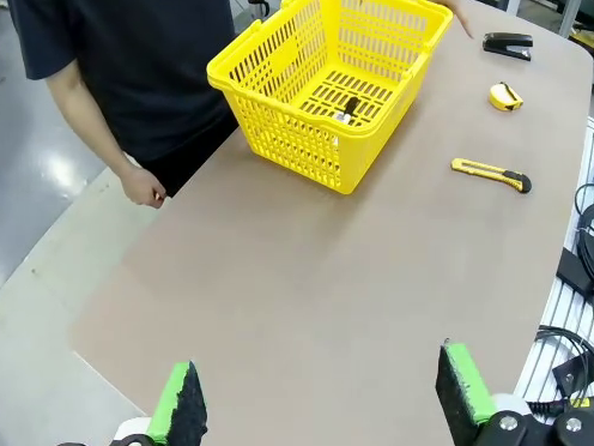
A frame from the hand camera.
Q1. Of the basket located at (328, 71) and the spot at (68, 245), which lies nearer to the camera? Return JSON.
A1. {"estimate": "basket located at (328, 71)"}

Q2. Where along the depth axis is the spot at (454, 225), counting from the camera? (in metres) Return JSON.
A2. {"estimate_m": 0.640}

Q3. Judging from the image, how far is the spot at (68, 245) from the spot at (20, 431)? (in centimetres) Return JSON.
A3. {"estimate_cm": 81.2}

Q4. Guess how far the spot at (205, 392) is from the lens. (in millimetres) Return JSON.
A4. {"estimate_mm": 529}

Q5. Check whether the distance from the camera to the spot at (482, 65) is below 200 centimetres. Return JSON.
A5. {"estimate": true}

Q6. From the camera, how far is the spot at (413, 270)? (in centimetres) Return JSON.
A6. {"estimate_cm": 60.5}

